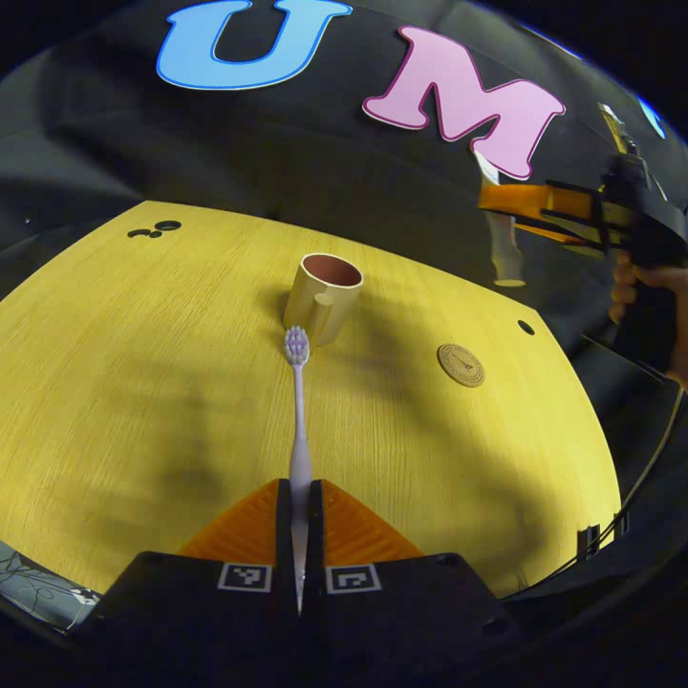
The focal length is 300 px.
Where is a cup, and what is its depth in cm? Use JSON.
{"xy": [324, 290], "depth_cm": 31.3}
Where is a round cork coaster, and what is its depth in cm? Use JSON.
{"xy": [460, 364], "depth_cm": 41.9}
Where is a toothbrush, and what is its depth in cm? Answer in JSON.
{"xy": [293, 340], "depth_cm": 16.7}
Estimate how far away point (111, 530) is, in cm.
15.9
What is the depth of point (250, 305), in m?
0.397
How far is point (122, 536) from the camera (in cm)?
15.9
